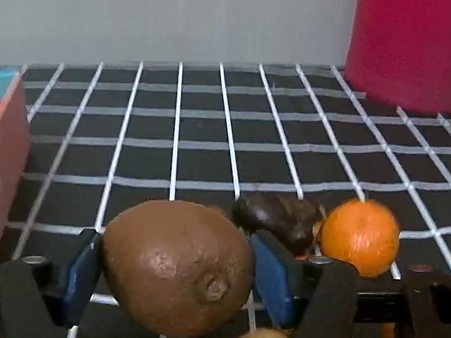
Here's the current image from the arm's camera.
What's the distance from my viewpoint to the brown fruit @ <175, 260>?
A: 12 centimeters
B: 26 centimeters
A: 12 centimeters
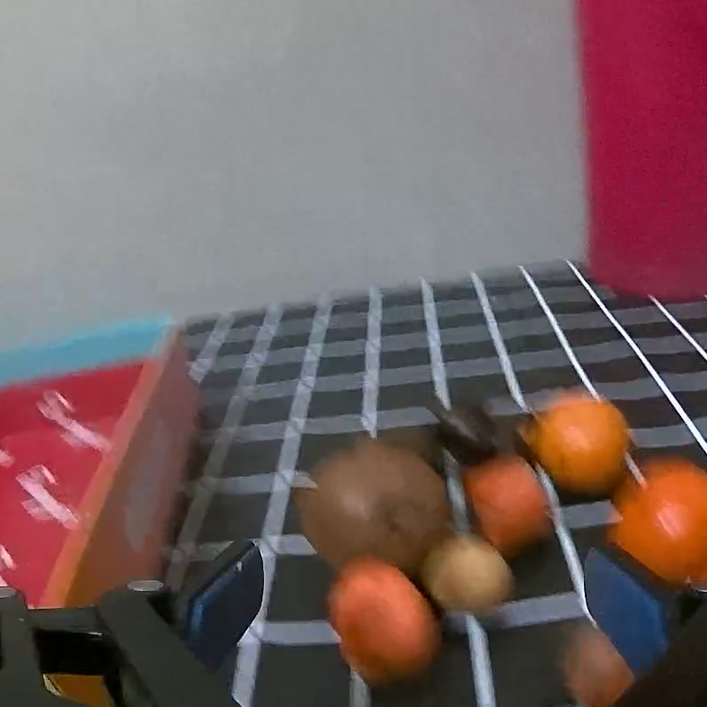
What's the distance from my viewpoint to the brown fruit @ <374, 500>?
A: 38 centimeters
B: 70 centimeters
C: 21 centimeters
C: 21 centimeters
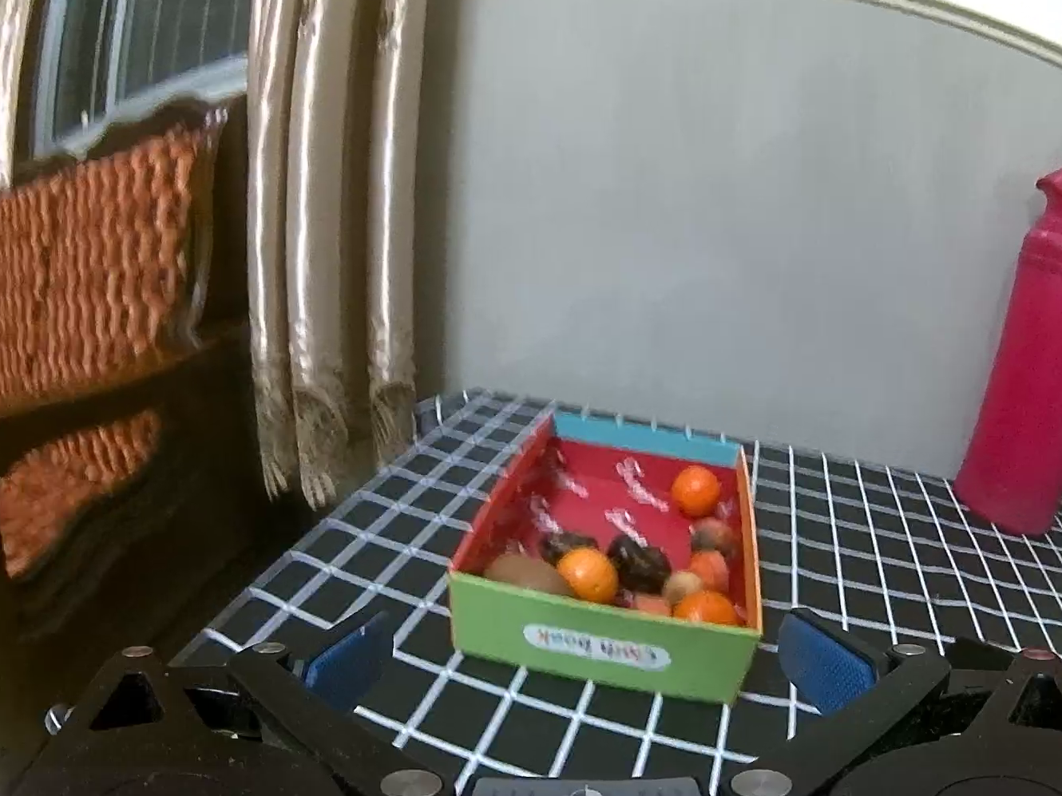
What's the distance from my viewpoint to the orange @ <695, 492>?
A: 47 centimeters
B: 67 centimeters
A: 47 centimeters
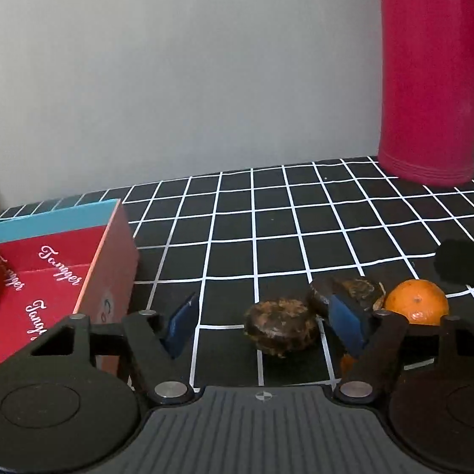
What's the distance from my viewpoint to the dark brown fruit @ <281, 326>?
A: 23 centimeters
B: 11 centimeters
C: 16 centimeters
C: 16 centimeters
